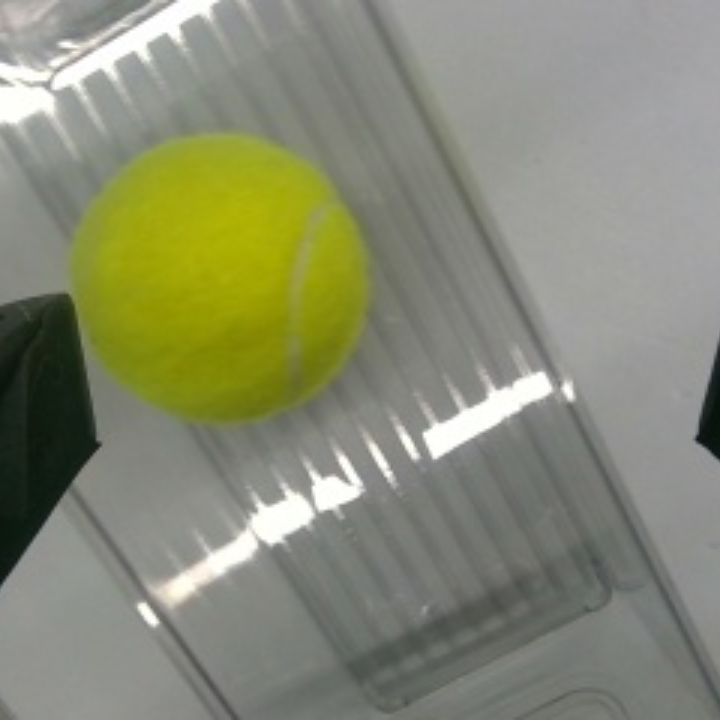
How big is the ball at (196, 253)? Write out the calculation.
Physical size: about 6.8 cm
Opposite edges: (117, 174), (324, 381)
Apparent size = sqrt((324 - 117)^2 + (381 - 174)^2) = 293 px
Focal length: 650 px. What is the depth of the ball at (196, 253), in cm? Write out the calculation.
Depth = focal length * physical size / apparent size = 650 * 6.8 / 293 = 15.1 cm
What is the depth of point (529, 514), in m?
0.214
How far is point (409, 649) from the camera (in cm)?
22.3
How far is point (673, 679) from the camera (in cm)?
23.0
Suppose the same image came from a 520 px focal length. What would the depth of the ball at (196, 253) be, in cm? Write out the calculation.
Depth = focal length * physical size / apparent size = 520 * 6.8 / 293 = 12.1 cm
